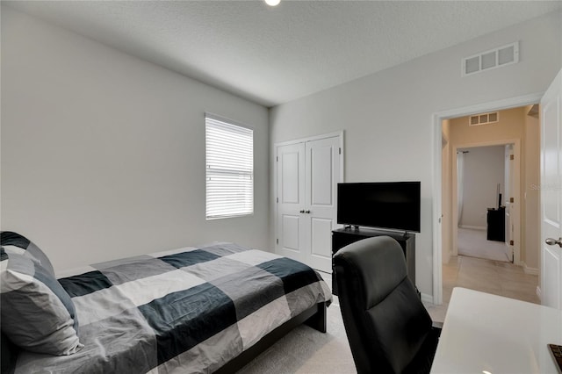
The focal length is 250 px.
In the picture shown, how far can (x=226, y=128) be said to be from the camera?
3.81 m

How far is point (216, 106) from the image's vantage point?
12.0 ft

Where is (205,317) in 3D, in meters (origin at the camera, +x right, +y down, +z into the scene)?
(-0.43, 0.74, 1.40)

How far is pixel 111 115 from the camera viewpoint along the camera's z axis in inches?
104

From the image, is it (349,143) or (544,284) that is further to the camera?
(349,143)

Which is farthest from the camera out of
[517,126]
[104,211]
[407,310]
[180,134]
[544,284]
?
[517,126]

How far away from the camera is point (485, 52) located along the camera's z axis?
2.46m

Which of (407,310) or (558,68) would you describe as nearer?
(407,310)

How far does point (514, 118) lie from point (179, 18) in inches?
198

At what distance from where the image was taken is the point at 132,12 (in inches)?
83.8

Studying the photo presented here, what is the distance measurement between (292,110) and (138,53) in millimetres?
2279

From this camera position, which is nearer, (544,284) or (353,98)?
(544,284)

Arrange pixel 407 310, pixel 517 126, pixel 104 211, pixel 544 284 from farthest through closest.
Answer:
pixel 517 126 > pixel 104 211 > pixel 544 284 > pixel 407 310

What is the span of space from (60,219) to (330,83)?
3537 millimetres

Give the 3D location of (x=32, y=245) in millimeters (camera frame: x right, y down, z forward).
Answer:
(-1713, 403, 1700)

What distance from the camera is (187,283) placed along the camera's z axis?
1.78 m

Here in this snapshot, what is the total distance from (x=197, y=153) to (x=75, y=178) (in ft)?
4.50

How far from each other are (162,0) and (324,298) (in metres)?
2.82

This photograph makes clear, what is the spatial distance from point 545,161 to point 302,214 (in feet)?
9.16

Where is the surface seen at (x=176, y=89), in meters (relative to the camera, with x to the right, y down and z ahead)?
(-1.35, -1.26, 3.19)

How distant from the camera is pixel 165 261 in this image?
7.57 ft

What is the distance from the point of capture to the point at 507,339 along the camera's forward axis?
0.90 metres

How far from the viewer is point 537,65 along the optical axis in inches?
87.4
